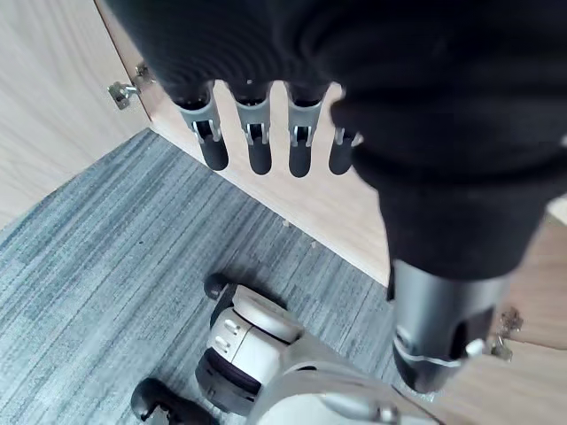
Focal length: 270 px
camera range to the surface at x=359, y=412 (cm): 12.7
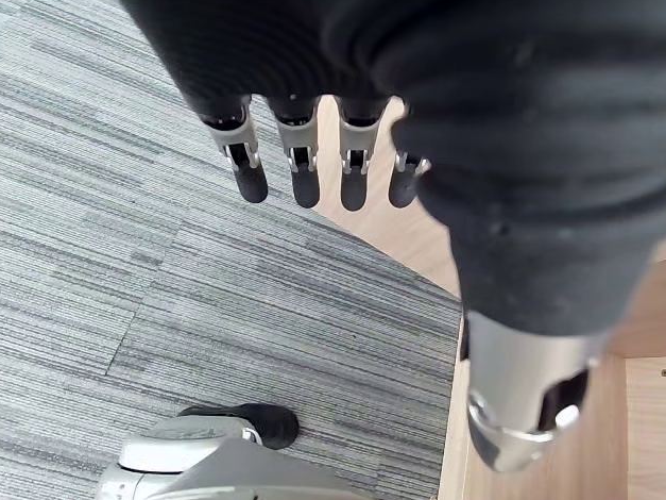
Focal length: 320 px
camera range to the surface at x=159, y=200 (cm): 60.1
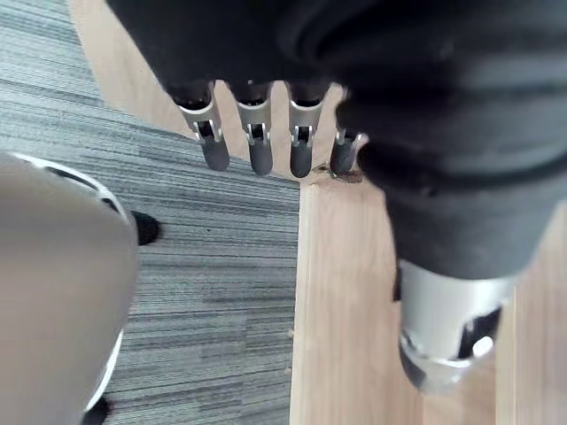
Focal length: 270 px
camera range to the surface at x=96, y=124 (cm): 51.1
